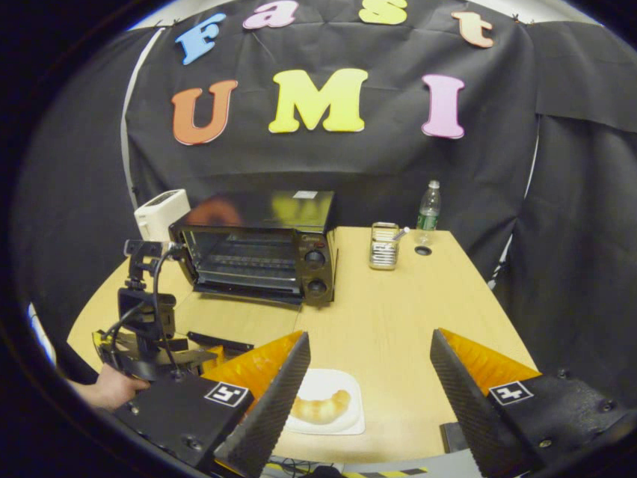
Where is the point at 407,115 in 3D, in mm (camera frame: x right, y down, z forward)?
(308, -531, 743)

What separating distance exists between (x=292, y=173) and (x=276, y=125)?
0.755ft

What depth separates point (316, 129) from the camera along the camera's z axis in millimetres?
817

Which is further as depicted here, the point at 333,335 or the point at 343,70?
the point at 343,70

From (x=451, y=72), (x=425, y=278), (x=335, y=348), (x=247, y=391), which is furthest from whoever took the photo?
(x=451, y=72)

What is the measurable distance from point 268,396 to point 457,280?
1.837 ft

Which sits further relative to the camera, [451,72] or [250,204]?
[451,72]

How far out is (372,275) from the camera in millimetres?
561

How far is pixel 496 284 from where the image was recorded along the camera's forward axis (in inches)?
36.73

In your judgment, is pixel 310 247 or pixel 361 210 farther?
pixel 361 210

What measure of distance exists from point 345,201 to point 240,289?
57.2cm

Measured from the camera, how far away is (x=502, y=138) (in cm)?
69.0

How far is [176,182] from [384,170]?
0.911 metres

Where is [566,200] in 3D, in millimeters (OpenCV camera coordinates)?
(886, -172, 505)

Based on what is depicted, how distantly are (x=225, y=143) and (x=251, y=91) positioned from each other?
0.856ft

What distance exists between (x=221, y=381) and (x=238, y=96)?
102.4 centimetres

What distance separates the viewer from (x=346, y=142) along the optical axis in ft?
2.703

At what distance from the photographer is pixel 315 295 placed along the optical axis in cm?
46.2

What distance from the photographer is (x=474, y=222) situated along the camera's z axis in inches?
34.44

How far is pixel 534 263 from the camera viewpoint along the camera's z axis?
675mm

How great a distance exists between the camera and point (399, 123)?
30.00 inches

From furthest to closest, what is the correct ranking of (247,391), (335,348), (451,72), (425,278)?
(451,72)
(425,278)
(335,348)
(247,391)

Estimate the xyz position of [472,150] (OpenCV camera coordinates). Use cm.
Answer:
(58.9, -41.1, 74.8)
